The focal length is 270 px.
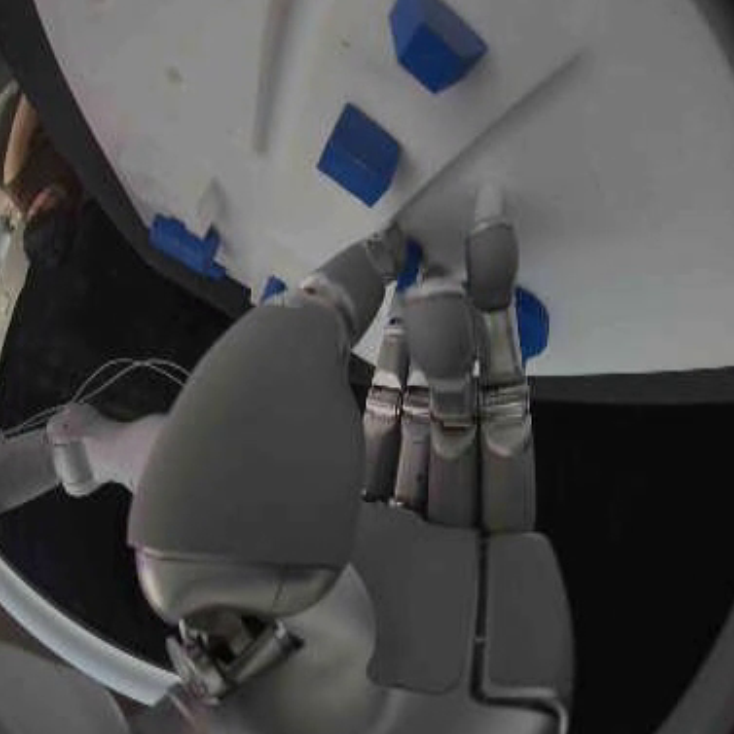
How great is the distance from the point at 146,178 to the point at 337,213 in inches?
5.91

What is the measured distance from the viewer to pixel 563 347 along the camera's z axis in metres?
0.146

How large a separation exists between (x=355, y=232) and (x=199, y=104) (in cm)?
9.3

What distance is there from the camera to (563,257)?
0.311 ft

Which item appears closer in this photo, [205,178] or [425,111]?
[425,111]

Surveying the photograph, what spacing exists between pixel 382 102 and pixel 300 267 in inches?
5.24

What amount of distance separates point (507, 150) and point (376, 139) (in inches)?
1.72

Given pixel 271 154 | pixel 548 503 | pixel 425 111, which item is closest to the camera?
pixel 425 111

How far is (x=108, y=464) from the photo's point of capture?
263 mm

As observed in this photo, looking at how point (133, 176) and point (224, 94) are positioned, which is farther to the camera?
point (133, 176)

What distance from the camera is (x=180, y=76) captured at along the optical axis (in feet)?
0.214

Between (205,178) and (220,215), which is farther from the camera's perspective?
(220,215)

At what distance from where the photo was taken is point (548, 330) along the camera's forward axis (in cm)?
12.9

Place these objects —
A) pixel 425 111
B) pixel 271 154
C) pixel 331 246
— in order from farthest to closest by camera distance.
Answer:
pixel 331 246 → pixel 271 154 → pixel 425 111

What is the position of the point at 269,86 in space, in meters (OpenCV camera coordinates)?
(-0.034, -0.083, 0.071)

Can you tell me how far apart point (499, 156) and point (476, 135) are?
16mm

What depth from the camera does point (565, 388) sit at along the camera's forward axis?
20.2 cm

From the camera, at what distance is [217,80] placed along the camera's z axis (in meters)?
0.067

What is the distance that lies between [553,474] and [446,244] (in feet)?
1.839

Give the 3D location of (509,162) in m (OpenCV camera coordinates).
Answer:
(0.050, -0.054, 0.073)

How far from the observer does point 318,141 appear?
0.087 m

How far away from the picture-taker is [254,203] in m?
0.144

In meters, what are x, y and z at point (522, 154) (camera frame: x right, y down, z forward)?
(0.053, -0.054, 0.068)
